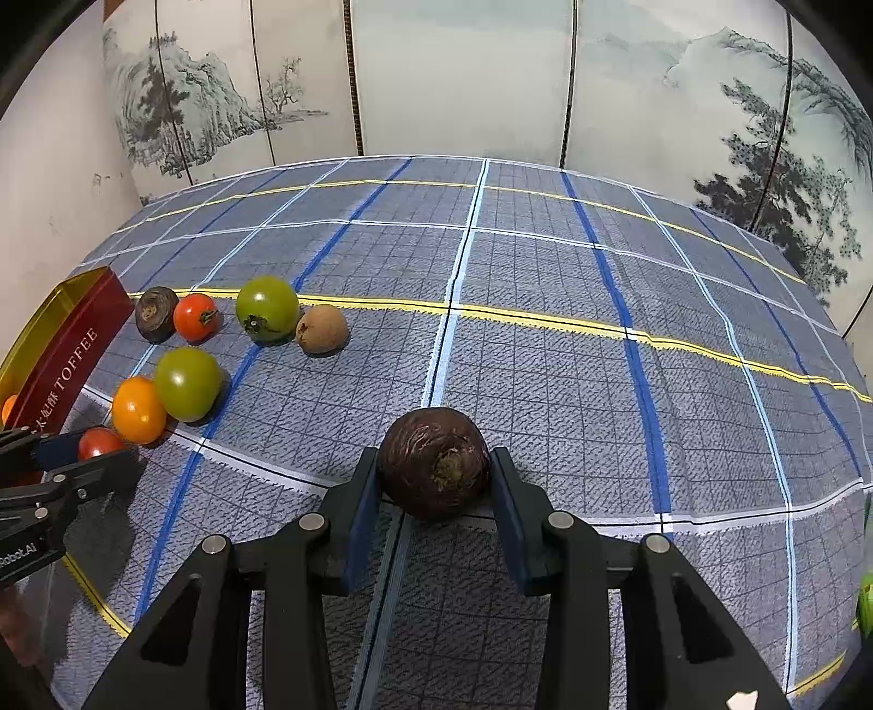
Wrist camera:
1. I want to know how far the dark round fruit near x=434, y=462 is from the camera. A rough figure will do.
It's 10 centimeters away.
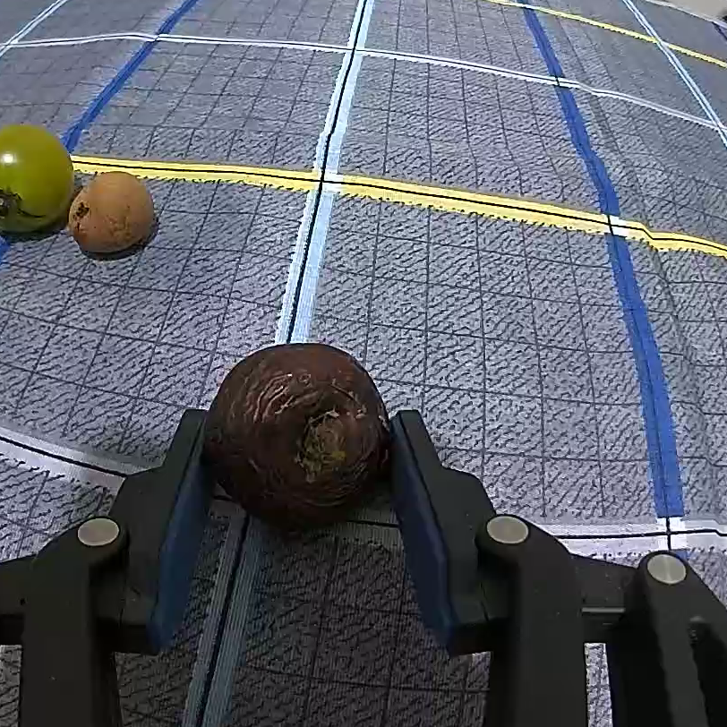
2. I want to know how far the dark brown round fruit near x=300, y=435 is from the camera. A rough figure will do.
It's 10 centimeters away.
